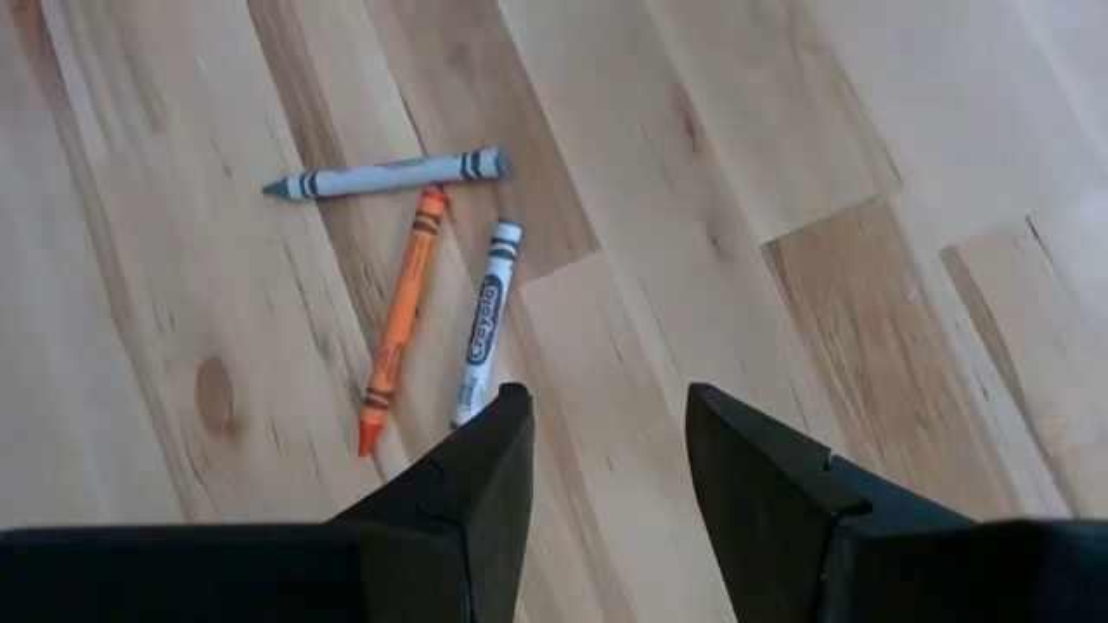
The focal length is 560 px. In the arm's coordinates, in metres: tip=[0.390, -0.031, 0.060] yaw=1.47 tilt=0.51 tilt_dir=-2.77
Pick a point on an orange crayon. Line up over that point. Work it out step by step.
Orange crayon: at (433, 201)
Going straight down, the gripper lands at: (651, 390)
Offset right in the image ~ -0.070 m
Offset up in the image ~ 0.061 m
Image right, in the arm's axes = (cos(yaw), sin(yaw)) = (cos(1.47), sin(1.47)) = (0.101, 0.995)
Image up, in the arm's axes = (-sin(yaw), cos(yaw)) = (-0.995, 0.101)
Move = offset right * image right + offset up * image up = -0.070 * (0.101, 0.995) + 0.061 * (-0.995, 0.101) = (-0.068, -0.063) m
New position = tip + move = (0.390, -0.031) + (-0.068, -0.063) = (0.322, -0.094) m
Length of the move = sqrt((-0.068)**2 + (-0.063)**2) = 0.093 m
Lined up before the move (within 0.02 m)? 0.093 >= 0.02, so no
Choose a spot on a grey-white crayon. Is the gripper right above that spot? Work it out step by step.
Grey-white crayon: at (478, 165)
Going straight down, the gripper lands at: (651, 390)
Offset right in the image ~ -0.054 m
Offset up in the image ~ 0.072 m
Image right, in the arm's axes = (cos(yaw), sin(yaw)) = (cos(1.47), sin(1.47)) = (0.101, 0.995)
Image up, in the arm's axes = (-sin(yaw), cos(yaw)) = (-0.995, 0.101)
Move = offset right * image right + offset up * image up = -0.054 * (0.101, 0.995) + 0.072 * (-0.995, 0.101) = (-0.077, -0.046) m
New position = tip + move = (0.390, -0.031) + (-0.077, -0.046) = (0.313, -0.077) m
Length of the move = sqrt((-0.077)**2 + (-0.046)**2) = 0.090 m
Lined up (within 0.02 m)? 0.090 >= 0.02, so no
